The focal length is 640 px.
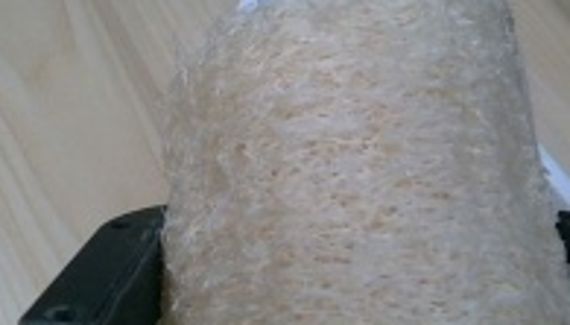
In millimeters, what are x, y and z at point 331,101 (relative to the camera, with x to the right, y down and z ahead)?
(6, -8, 83)

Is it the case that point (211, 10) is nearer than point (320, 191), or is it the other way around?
point (320, 191)

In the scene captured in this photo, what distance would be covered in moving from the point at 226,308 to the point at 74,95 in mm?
168

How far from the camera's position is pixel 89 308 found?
0.227 ft

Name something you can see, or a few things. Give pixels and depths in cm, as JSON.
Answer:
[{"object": "loofah sponge", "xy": [369, 294], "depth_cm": 6.9}]

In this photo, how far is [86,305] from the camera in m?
0.070

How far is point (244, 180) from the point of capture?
8.3 cm

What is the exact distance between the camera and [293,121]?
0.083m

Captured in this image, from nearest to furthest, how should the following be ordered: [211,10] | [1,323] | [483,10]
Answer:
[483,10] < [1,323] < [211,10]

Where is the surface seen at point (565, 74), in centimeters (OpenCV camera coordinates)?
(10.5, -3.3, 23.6)

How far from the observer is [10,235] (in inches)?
7.74

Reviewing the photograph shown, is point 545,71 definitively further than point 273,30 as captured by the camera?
Yes

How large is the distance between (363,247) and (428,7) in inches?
1.52

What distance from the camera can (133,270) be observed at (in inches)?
3.12

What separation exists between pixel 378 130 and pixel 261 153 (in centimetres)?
1.5

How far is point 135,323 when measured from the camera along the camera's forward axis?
7.7 centimetres

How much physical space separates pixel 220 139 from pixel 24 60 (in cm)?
17.0

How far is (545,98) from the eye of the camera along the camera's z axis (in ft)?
0.755
